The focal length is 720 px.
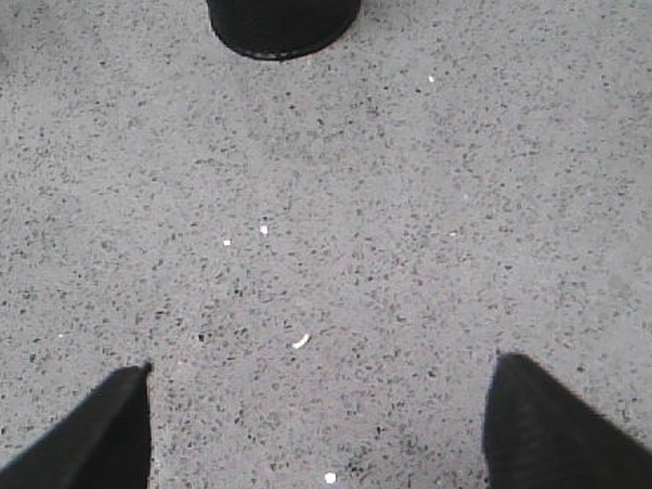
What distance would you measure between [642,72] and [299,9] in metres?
0.164

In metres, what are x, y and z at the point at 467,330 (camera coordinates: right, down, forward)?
(0.056, 0.034, 0.292)

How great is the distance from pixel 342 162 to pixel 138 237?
9.9cm

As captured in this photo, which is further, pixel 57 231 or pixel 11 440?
pixel 57 231

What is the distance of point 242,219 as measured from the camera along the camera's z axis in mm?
329

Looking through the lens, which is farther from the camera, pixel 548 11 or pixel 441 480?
pixel 548 11

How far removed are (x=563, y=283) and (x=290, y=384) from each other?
117mm

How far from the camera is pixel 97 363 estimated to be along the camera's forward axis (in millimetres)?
306

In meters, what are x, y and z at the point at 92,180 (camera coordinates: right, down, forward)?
(-0.112, -0.031, 0.349)

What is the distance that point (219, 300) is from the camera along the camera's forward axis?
12.28 inches

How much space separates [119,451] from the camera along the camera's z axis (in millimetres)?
95

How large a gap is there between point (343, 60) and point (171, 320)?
15.6cm

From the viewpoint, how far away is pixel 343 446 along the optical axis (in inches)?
10.94

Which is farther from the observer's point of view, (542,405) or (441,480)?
(441,480)

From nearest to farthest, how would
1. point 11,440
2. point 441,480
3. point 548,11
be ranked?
point 441,480 → point 11,440 → point 548,11

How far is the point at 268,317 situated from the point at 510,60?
0.171 meters

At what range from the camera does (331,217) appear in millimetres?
324

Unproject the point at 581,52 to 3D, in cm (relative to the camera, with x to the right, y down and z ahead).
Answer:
(12.2, -9.2, 34.8)

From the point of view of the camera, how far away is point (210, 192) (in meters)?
0.338

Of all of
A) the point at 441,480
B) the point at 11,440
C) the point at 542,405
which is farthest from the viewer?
the point at 11,440

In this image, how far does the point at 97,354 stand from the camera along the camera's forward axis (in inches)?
12.11

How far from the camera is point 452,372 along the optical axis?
0.285 metres

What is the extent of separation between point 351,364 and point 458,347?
43 mm
